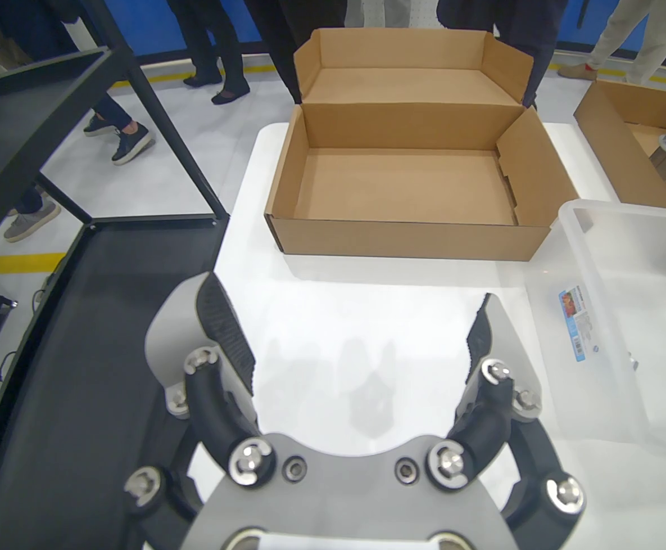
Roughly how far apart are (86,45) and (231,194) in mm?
1806

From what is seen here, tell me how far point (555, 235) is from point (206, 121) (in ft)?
5.950

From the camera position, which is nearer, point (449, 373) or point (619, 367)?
point (619, 367)

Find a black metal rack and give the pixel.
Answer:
(67, 301)

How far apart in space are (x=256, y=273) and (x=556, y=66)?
2426 millimetres

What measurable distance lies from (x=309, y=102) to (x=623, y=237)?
1.315 feet

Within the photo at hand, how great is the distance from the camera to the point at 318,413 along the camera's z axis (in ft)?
0.779

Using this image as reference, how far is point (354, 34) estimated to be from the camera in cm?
48.0

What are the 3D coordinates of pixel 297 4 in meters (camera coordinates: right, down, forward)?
(-0.091, -0.674, 0.651)

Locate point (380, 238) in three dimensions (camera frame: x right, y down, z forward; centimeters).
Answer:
(5.0, -3.8, 28.4)

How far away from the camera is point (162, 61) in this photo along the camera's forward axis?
6.068 ft

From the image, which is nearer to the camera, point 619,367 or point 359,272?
point 619,367

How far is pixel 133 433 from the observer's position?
0.401m

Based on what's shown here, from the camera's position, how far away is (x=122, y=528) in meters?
0.327

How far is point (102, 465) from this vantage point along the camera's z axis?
37.6cm

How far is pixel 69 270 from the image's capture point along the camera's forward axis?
605mm

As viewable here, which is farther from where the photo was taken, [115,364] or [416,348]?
[115,364]

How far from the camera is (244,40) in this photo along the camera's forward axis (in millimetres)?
1832
